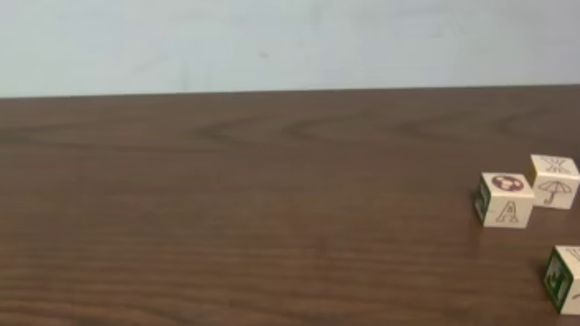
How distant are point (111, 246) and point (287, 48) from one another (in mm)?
309

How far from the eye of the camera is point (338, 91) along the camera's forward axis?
61.8cm

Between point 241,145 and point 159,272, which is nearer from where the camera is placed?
point 159,272

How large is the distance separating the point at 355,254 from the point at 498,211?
11.0 cm

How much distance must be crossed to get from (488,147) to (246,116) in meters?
0.234

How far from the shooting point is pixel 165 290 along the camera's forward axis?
0.337 meters

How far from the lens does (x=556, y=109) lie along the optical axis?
58.4cm

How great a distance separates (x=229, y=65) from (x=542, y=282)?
37.5 centimetres

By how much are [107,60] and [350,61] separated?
26.7 centimetres

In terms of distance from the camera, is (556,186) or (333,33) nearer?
(556,186)

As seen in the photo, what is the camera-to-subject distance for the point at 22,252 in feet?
1.188

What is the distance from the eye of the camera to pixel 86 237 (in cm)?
38.0

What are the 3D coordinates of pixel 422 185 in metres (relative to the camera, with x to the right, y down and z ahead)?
(0.107, 0.019, 0.453)

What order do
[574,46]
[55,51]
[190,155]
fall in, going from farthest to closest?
[574,46] > [55,51] > [190,155]

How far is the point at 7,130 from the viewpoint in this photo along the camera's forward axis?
0.521 m

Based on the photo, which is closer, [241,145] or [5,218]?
[5,218]

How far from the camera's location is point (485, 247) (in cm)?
38.7

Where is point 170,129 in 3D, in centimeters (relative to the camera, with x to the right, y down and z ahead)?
(-12.1, -3.4, 53.1)

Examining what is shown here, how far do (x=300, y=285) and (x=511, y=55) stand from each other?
406mm

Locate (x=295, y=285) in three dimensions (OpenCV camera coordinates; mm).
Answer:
(3, 80, 347)

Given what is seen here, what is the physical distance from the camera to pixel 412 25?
0.589 m

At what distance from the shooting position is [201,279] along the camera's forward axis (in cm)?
34.7

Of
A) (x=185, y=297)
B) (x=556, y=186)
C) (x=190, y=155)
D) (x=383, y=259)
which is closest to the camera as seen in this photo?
(x=185, y=297)
